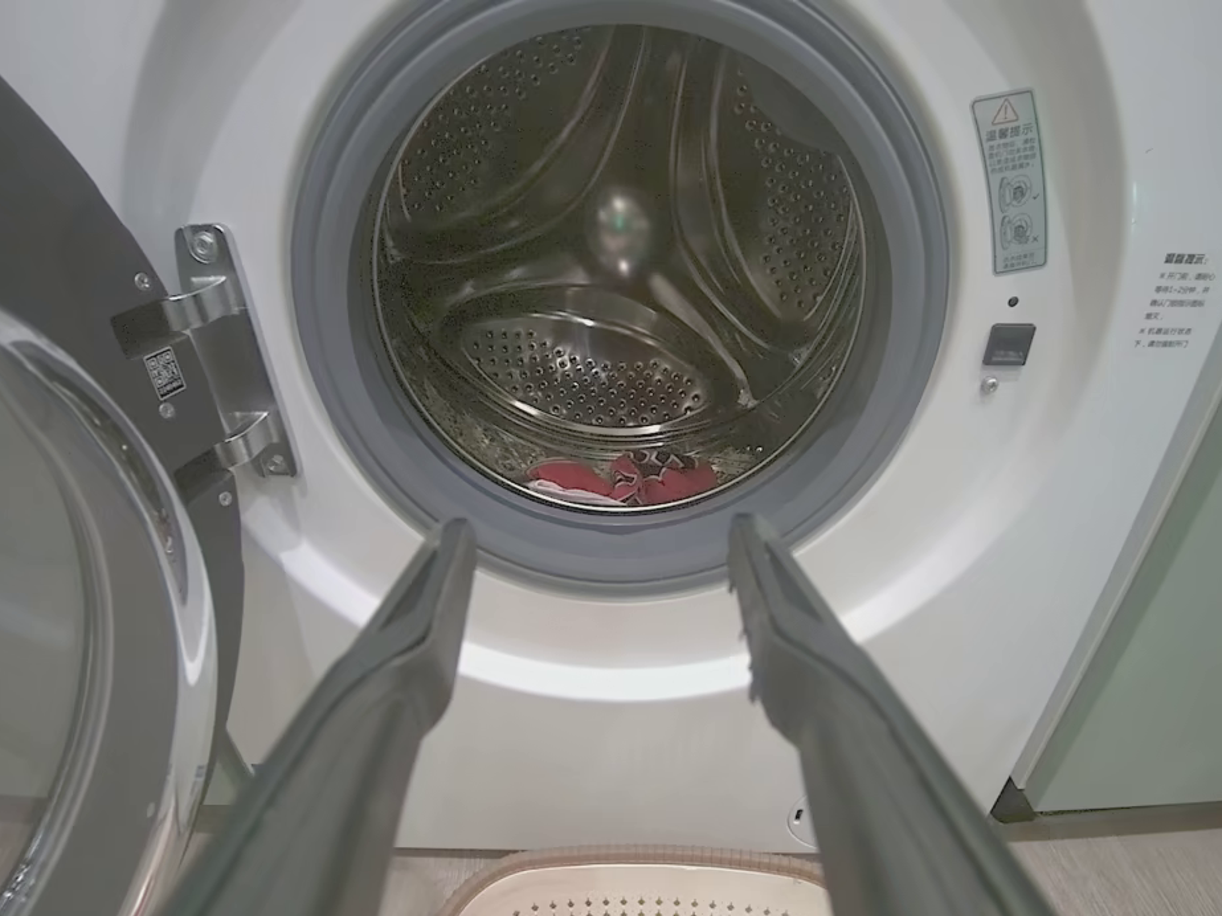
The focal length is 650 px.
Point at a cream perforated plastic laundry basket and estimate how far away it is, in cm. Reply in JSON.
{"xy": [603, 898], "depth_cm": 45.3}
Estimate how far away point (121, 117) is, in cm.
26.9
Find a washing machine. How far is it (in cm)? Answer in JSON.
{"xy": [585, 273], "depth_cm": 39.1}
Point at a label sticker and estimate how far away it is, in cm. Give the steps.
Position in the image: (1009, 130)
Edges: (1002, 94), (1026, 270)
Span in the image = sqrt((1026 - 1002)^2 + (270 - 94)^2) = 178 px
Physical span: about 8.2 cm
Depth = focal length * physical span / span in the image = 650 * 8.2 / 178 = 29.9 cm
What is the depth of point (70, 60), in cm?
25.7
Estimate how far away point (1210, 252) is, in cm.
29.0
